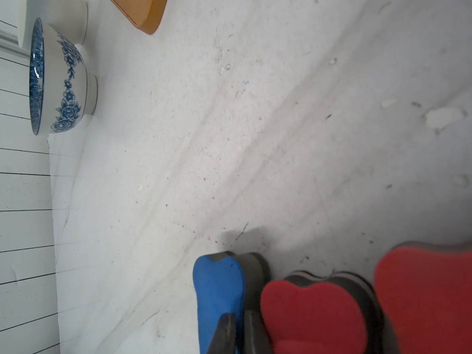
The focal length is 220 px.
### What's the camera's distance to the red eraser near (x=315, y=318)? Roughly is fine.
72 mm

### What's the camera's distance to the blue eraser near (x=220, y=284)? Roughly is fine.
95 mm

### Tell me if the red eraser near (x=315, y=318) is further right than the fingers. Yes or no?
yes

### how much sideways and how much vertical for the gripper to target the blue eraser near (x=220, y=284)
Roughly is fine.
left: 9 mm and up: 14 mm

